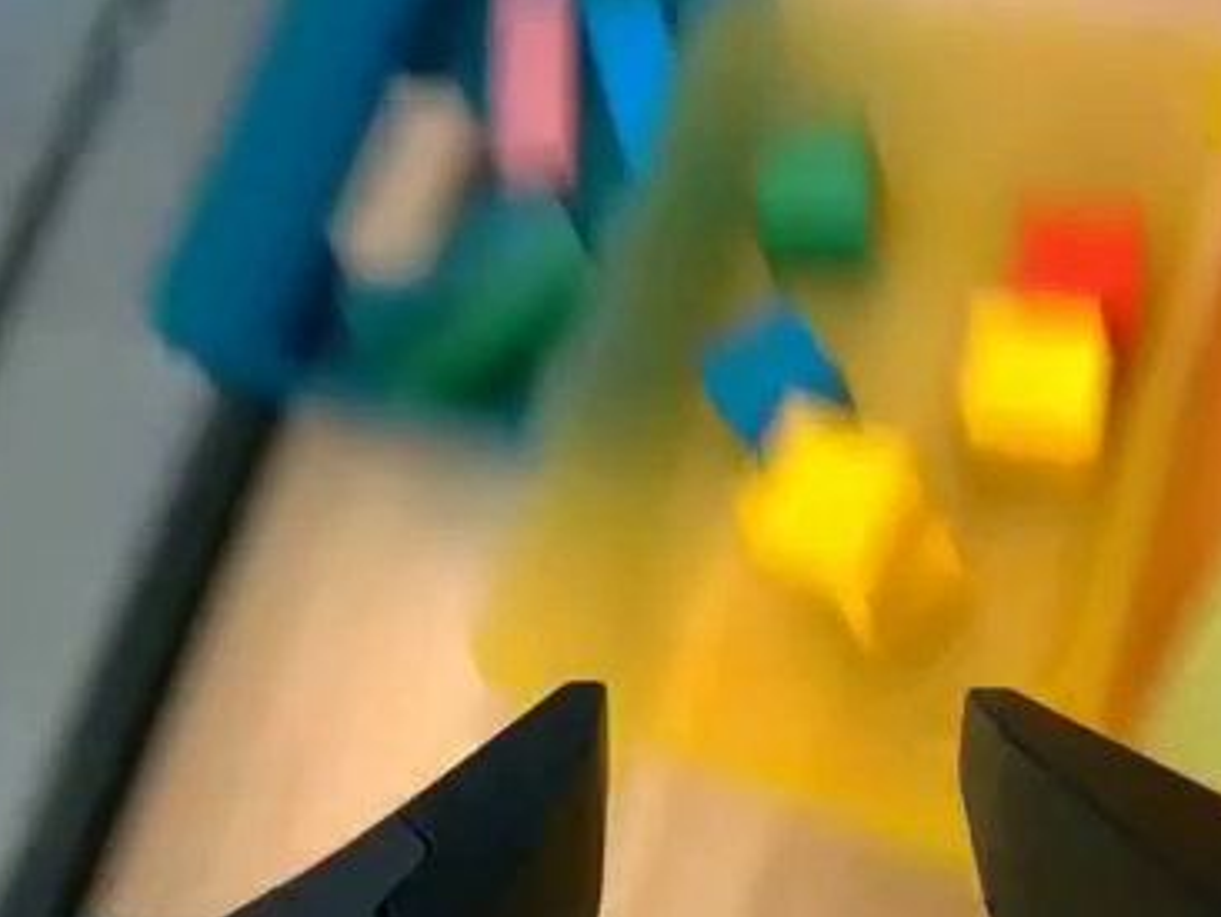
Query: If an opening were sized for the yellow bin @ 1025,105 but the green cube @ 819,191 needed to pass through, would it be too wide or too narrow?
(A) too wide
(B) too narrow
Result: A
Query: Which side, left or right, should the arm veer to deliberately nudge the green cube @ 819,191?
(A) left
(B) right
Result: B
Query: If one arm comes in from the left edge of the photo and another from the right, which arm is farther from the green cube @ 819,191, left or right?
(A) left
(B) right
Result: A
